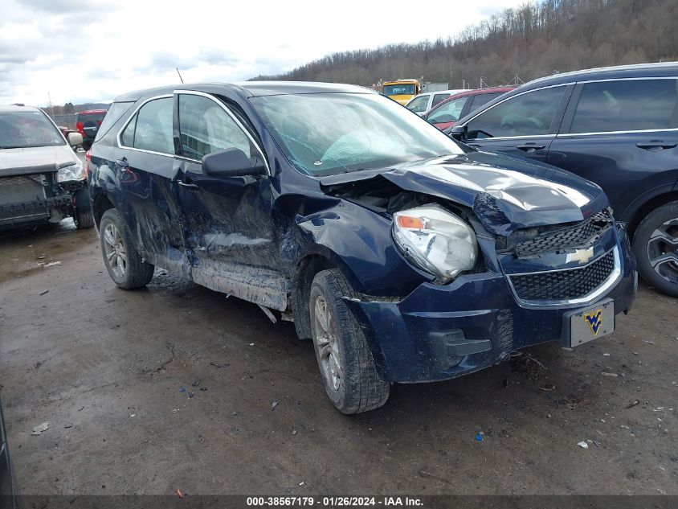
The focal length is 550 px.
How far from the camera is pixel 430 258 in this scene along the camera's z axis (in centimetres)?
254

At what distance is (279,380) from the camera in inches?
139

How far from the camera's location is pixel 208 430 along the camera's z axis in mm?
3017

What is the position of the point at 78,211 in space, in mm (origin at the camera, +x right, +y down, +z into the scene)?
(-3978, -662, 8364)

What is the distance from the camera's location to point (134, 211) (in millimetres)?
4878

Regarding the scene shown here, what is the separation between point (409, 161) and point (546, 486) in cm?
197

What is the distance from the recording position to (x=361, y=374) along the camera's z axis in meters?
2.78

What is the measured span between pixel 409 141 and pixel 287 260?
1.25 meters

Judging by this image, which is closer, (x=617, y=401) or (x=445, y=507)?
(x=445, y=507)

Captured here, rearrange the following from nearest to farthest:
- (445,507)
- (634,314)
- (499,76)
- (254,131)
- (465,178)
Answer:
(445,507)
(465,178)
(254,131)
(634,314)
(499,76)

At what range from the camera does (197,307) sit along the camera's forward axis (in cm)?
495

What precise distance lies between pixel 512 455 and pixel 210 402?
5.73 feet

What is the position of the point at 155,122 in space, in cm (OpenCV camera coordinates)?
(-156, -112, 467)

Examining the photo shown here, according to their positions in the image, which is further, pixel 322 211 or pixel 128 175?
pixel 128 175

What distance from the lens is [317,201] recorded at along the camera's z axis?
3023 millimetres

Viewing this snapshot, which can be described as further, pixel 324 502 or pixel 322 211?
pixel 322 211

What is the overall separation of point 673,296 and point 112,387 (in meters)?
4.31

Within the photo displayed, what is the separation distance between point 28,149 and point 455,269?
797 centimetres

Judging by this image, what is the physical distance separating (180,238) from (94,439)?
1.76 meters

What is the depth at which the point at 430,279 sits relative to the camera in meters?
2.50

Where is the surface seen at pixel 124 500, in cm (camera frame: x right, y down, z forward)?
(-98, 113, 251)

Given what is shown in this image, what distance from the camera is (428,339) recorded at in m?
2.49

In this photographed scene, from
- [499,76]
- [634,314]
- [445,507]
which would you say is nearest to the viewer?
[445,507]
